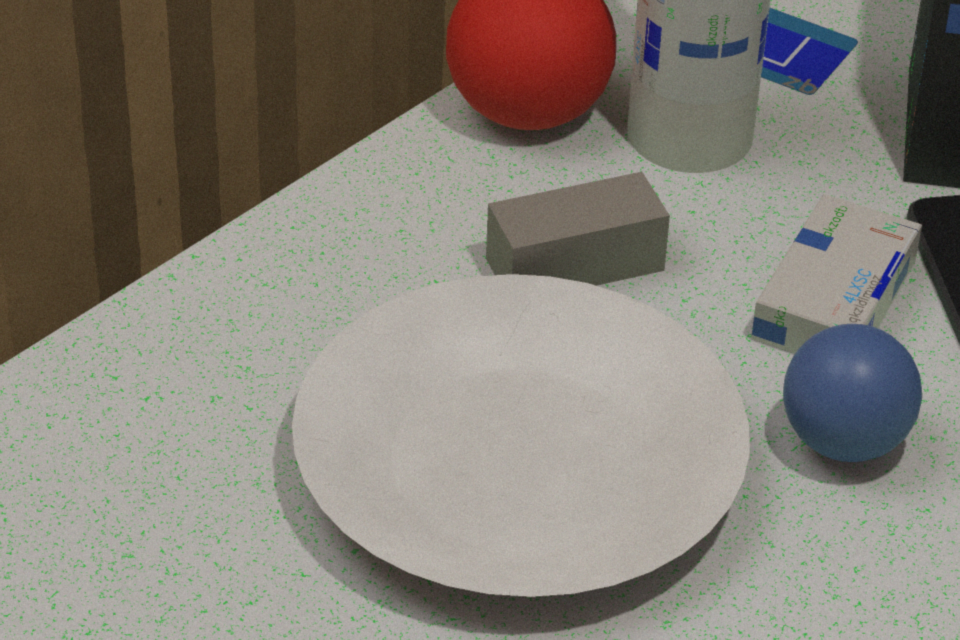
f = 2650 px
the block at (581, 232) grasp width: 4.3 cm
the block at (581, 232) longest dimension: 8.3 cm
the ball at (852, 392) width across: 5.6 cm
